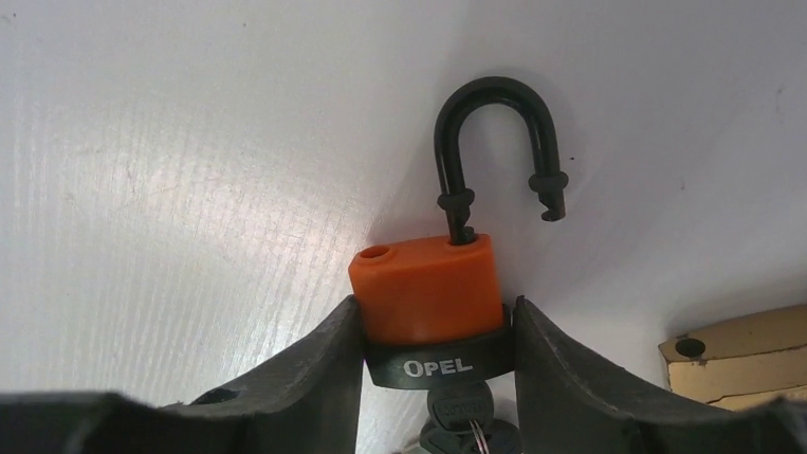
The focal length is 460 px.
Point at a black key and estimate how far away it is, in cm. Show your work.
Location: (460, 403)
Opposite edges: (430, 414), (493, 404)
Apparent size = √((493 − 430)² + (414 − 404)²) = 64 px
True size ≈ 2.1 cm
Depth = focal length × true size / apparent size = 460 × 2.1 / 64 = 15.1 cm
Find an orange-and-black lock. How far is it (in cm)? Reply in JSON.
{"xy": [425, 284], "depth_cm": 12.6}
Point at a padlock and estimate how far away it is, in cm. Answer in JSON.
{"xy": [803, 352], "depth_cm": 13.7}
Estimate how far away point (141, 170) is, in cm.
13.8
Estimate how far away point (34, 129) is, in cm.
13.3
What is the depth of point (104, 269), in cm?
15.6
